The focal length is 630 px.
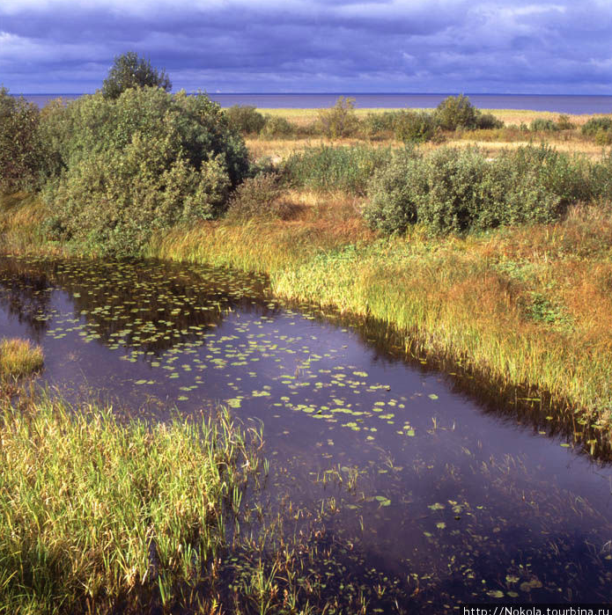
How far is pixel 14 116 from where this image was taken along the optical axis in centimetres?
2314

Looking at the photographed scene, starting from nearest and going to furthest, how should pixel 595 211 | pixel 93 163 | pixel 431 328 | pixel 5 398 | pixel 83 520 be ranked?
1. pixel 83 520
2. pixel 5 398
3. pixel 431 328
4. pixel 595 211
5. pixel 93 163

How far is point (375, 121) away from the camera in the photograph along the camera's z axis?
47.5 meters

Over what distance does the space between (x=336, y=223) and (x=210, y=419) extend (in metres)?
10.7

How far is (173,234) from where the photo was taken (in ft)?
59.6

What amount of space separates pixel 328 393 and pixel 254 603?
165 inches

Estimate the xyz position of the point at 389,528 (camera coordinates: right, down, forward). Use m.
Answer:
(0.80, 2.12, 6.00)

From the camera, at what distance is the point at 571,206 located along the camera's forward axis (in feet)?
55.2

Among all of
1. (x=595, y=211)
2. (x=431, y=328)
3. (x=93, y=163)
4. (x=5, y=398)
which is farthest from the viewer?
(x=93, y=163)

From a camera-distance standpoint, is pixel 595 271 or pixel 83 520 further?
pixel 595 271

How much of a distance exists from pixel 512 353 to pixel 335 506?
474 cm

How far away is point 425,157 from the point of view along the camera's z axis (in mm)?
18307

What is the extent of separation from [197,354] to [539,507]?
6164mm

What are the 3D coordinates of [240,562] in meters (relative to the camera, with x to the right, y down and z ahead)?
(-0.58, 2.26, 5.54)

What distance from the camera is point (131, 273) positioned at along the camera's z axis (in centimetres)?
1643

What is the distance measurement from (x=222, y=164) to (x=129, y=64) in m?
9.36

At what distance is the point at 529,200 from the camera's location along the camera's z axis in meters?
15.8

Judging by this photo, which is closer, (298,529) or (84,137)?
(298,529)

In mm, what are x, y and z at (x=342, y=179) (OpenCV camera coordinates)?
(1291, -4456, 21811)

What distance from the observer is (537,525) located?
606 cm

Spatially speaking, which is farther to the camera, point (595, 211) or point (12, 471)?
point (595, 211)

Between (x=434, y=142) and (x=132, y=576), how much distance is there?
37.7 meters

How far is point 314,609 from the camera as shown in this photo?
5027mm
